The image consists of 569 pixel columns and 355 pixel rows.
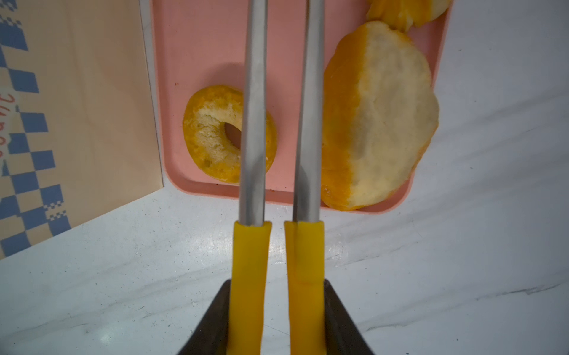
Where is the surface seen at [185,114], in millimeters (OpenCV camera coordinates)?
(-87, -57, 189)

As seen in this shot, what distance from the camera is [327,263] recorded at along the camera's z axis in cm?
24.4

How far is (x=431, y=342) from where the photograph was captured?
0.816ft

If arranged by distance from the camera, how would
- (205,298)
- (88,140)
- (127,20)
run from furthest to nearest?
1. (205,298)
2. (127,20)
3. (88,140)

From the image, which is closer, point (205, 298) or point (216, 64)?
point (216, 64)

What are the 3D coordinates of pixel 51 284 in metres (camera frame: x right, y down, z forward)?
(-0.363, 0.160, 0.319)

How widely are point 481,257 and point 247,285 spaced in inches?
11.12

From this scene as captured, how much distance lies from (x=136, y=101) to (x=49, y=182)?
10.4cm

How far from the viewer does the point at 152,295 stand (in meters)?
0.294

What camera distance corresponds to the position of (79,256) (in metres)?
0.297

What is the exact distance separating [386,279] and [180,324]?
0.971 ft

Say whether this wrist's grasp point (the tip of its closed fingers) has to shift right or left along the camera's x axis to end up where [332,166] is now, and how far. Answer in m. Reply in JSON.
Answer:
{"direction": "right", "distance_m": 0.045}

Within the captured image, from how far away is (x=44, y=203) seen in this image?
139mm

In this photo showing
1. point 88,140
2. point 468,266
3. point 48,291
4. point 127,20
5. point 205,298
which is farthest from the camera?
point 48,291

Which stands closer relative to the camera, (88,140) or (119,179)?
(88,140)

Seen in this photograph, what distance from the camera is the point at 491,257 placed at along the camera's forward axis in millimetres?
216

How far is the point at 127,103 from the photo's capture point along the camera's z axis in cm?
19.8

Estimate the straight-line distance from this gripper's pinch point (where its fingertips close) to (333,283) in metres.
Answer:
0.184

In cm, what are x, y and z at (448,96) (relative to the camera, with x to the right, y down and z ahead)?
(16.3, -7.2, 18.9)

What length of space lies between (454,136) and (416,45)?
0.090 meters

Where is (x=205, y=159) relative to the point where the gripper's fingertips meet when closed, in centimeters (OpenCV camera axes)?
(-7.0, -6.7, 9.7)

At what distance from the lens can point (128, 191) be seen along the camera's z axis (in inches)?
8.11

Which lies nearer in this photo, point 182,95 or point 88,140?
point 88,140

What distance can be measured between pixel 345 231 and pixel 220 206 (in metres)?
0.152

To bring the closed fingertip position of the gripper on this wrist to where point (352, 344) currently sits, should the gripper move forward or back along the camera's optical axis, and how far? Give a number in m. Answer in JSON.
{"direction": "back", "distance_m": 0.032}

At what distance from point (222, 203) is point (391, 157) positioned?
18.6 cm

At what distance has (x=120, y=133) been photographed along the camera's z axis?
0.193 meters
